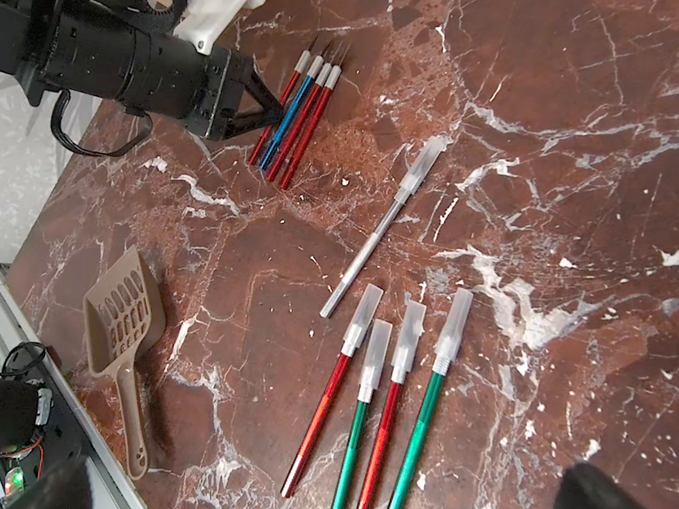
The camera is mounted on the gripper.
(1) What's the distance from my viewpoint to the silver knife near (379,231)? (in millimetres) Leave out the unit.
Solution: 344
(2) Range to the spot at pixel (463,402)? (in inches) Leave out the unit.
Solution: 11.3
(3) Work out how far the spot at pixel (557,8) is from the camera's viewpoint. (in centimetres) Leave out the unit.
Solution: 32.7
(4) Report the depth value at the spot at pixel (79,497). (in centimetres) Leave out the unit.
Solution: 9.4
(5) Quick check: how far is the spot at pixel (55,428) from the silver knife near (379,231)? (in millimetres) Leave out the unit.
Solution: 377
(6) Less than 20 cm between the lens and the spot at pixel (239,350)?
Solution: No.
